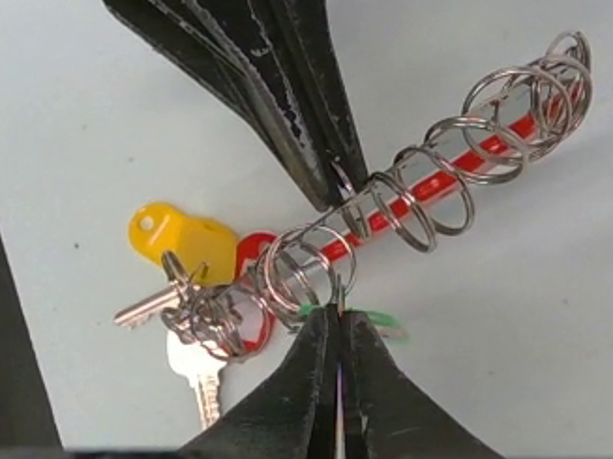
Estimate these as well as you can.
Comparing pixel (242, 173) and pixel (171, 32), the more distant object is pixel (242, 173).
Of pixel (383, 422) and pixel (30, 92), the one sitting further away is pixel (30, 92).
A string stretched from pixel (218, 109) to pixel (413, 409) would measure 227 millimetres.
The depth of pixel (218, 109) is 302 millimetres.
Between pixel (291, 392) and pixel (383, 422), the distance is 15 millimetres.
A string stretched from pixel (171, 32) to pixel (242, 173) would measure 116 millimetres.
